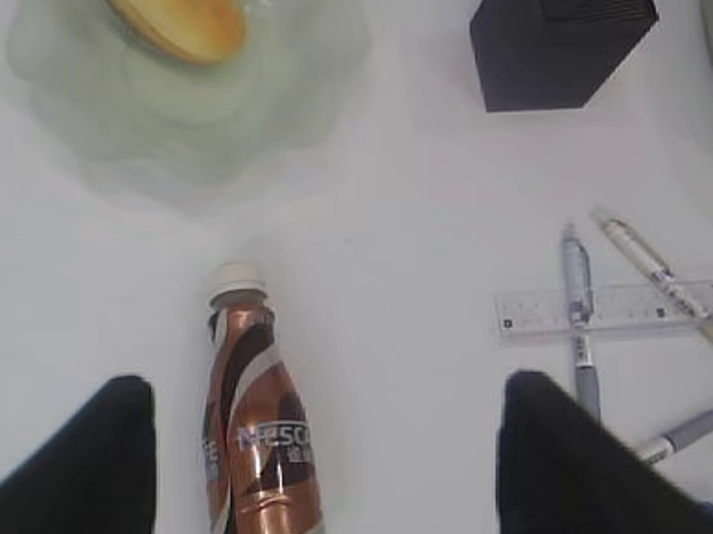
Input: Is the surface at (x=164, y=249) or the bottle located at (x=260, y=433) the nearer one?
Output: The bottle located at (x=260, y=433)
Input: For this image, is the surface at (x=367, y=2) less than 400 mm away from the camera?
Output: Nope
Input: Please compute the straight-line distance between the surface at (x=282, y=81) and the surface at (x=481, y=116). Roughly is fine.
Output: ~139 mm
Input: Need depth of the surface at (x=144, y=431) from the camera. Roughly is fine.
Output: ~109 mm
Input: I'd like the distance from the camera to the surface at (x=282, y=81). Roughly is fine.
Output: ~597 mm
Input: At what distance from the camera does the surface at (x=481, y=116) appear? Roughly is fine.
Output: ~623 mm
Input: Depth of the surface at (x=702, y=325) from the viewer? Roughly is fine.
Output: ~594 mm
